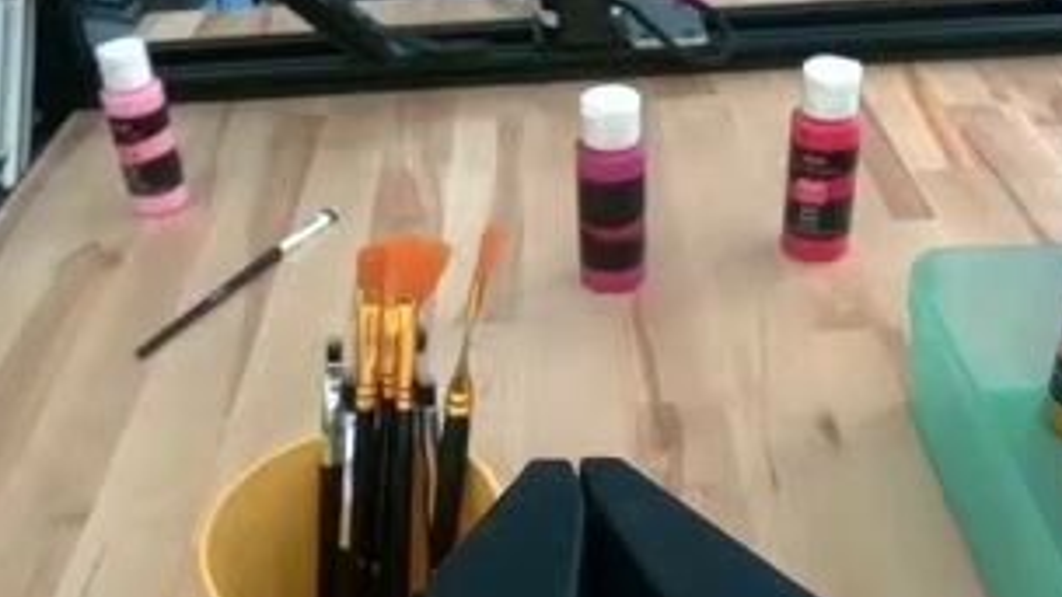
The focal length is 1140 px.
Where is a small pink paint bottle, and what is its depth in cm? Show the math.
Location: (134, 102)
Edge pixels: (119, 41), (162, 214)
Span in pixels = sqrt((162 - 119)^2 + (214 - 41)^2) = 178 px
True span ≈ 9.9 cm
Depth = focal length * true span / span in pixels = 1140 * 9.9 / 178 = 63.4 cm
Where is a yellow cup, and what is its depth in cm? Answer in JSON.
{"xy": [260, 528], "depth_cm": 32.2}
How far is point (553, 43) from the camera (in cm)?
78.1
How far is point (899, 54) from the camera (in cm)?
76.0
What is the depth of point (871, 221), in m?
0.60
